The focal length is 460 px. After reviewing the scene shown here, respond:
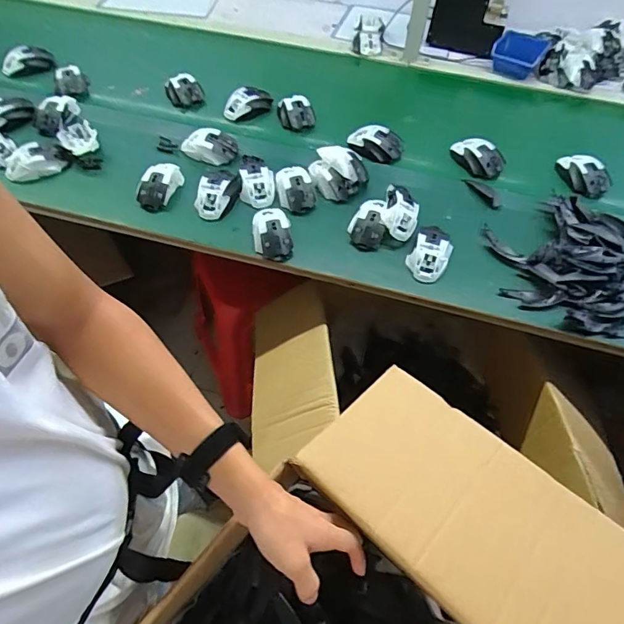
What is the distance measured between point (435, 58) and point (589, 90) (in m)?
0.390

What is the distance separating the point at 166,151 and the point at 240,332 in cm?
44.0

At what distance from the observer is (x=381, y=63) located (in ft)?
3.869

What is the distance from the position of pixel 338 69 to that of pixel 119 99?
0.553m

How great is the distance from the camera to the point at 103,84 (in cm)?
110.1

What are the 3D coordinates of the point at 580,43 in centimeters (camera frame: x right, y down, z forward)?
(68.8, -68.8, 118.2)

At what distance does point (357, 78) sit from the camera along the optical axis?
120.5cm

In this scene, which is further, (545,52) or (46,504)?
(545,52)

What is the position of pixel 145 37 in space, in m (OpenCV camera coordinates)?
(-0.445, -0.732, 1.231)

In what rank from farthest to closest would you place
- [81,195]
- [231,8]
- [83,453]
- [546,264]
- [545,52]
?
[231,8] > [545,52] > [81,195] > [546,264] > [83,453]

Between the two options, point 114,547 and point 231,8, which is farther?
point 231,8

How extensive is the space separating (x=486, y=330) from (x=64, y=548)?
0.889 metres

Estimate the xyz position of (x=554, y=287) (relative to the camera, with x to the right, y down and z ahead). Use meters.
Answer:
(0.409, -0.042, 0.779)

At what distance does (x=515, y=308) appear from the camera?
2.526ft

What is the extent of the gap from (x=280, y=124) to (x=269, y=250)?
1.227 feet

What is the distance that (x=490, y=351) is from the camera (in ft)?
3.340

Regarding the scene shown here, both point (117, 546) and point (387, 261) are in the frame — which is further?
point (387, 261)

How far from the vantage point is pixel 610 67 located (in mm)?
1158

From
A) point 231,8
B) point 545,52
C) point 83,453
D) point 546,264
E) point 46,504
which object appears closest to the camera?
point 46,504

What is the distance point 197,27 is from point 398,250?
87.1 centimetres

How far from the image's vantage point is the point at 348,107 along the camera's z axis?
1.263 metres

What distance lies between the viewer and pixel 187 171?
917mm

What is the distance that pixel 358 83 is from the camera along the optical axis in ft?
3.976
